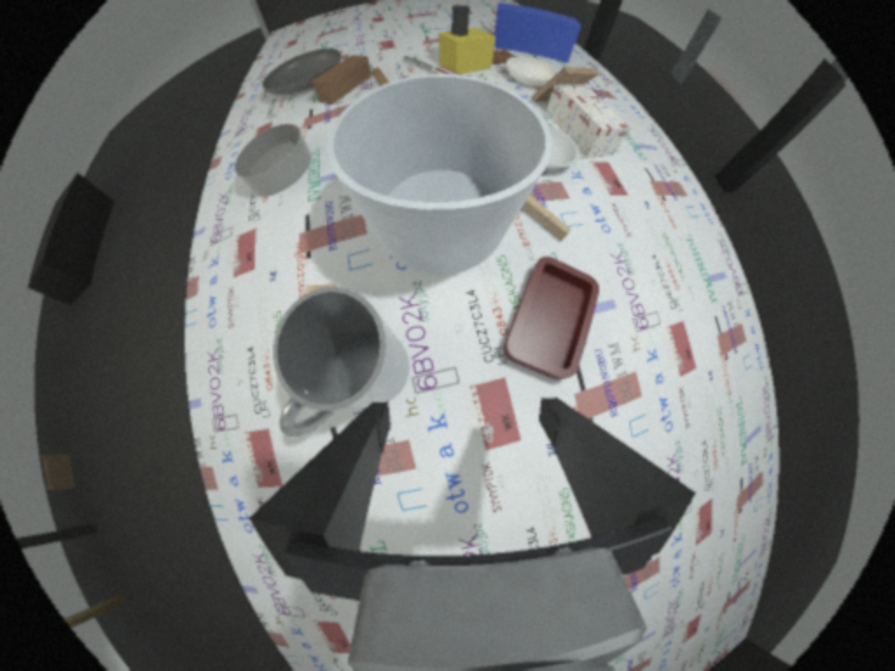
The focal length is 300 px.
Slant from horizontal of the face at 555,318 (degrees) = 0 degrees
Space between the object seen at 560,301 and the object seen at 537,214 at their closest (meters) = 0.03 metres
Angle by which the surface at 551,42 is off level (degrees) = 90 degrees
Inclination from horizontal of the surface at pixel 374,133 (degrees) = 84 degrees
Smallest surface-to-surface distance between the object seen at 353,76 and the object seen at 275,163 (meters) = 0.09 metres
